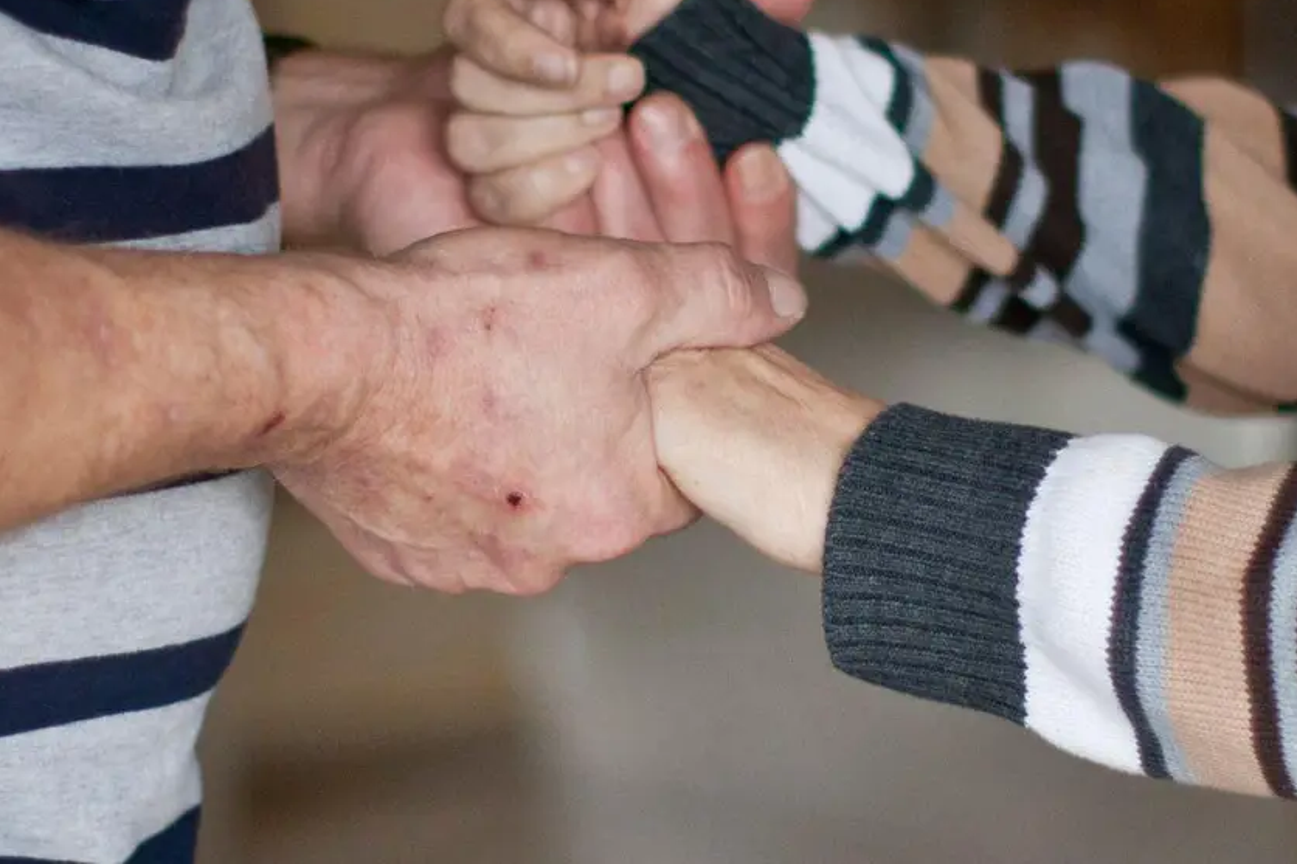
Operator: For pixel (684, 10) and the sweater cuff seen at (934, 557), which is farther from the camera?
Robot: pixel (684, 10)
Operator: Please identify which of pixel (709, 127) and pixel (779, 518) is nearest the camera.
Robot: pixel (779, 518)
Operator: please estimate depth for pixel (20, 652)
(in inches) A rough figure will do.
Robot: 35 inches
